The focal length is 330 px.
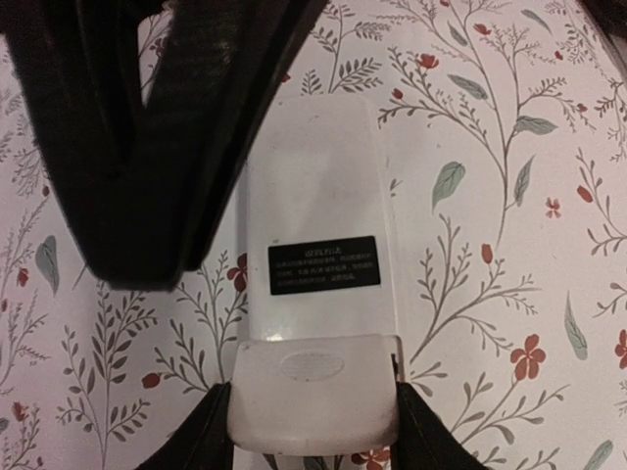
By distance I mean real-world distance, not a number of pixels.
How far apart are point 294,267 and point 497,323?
0.084 meters

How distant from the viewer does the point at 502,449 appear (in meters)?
0.100

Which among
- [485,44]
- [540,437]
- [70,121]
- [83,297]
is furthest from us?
[485,44]

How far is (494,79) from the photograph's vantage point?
0.498 ft

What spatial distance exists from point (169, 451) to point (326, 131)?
11.7cm

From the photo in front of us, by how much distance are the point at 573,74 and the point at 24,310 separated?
0.355 m

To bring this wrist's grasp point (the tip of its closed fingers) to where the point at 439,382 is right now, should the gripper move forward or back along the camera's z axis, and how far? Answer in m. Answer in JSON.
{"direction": "forward", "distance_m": 0.019}

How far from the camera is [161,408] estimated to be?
0.382 ft

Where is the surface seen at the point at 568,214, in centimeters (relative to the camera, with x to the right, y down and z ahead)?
(12.2, -0.7, 12.6)

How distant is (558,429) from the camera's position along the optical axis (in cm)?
9.8

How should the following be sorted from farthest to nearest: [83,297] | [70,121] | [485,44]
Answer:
[485,44] > [83,297] > [70,121]

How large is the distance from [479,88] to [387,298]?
12.4cm

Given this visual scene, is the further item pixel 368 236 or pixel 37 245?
pixel 37 245

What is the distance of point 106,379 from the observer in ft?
0.397

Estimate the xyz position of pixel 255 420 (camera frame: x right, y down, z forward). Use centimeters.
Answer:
(-1.5, 5.2, 8.1)

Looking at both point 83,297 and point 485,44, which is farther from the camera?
point 485,44

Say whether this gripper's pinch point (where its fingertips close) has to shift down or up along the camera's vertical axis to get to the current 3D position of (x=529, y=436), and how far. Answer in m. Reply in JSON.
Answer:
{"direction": "down", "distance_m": 0.033}

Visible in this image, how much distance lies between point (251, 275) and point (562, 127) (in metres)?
0.175

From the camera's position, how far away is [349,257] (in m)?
0.111

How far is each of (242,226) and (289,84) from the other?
0.253 feet

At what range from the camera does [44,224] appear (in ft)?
0.486

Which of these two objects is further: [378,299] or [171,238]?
[378,299]

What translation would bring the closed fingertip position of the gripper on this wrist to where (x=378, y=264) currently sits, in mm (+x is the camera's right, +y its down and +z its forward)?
(22, -41, 17)

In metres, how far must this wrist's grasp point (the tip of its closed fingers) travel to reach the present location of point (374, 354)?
0.024

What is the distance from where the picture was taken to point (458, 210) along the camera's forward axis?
0.433ft

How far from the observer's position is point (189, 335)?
4.93 inches

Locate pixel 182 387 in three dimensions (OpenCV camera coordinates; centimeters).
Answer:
(-5.2, 6.4, 11.9)
